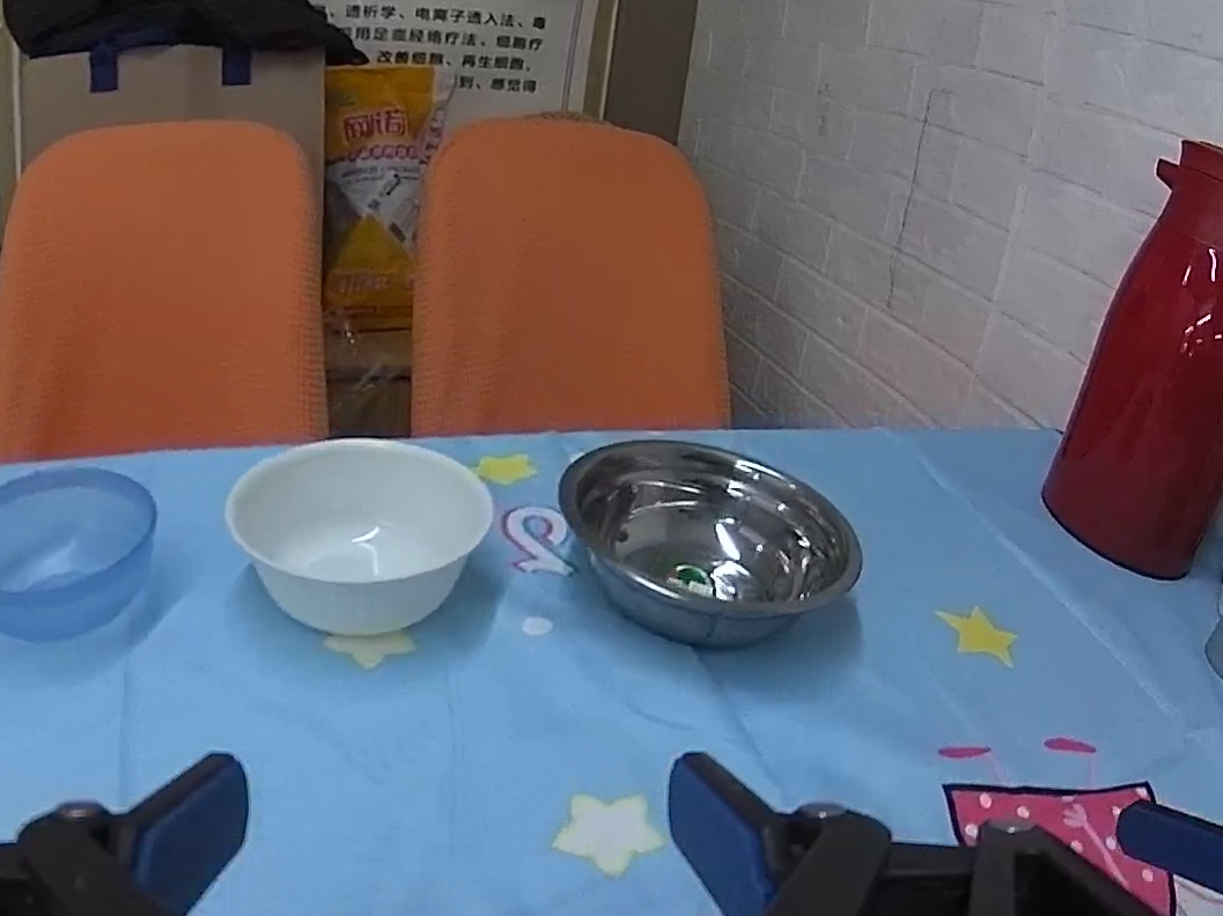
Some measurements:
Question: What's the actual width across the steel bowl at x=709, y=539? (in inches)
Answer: Roughly 5.4 in.

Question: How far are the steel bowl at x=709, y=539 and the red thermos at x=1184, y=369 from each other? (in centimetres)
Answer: Roughly 36.0 cm.

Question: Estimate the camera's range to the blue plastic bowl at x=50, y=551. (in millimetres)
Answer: Roughly 395 mm.

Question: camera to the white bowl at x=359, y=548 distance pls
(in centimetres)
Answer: Roughly 41.8 cm.

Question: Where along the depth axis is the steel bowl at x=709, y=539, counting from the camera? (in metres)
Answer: Roughly 0.431 m.

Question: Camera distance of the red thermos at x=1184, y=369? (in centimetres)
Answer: Roughly 42.0 cm.

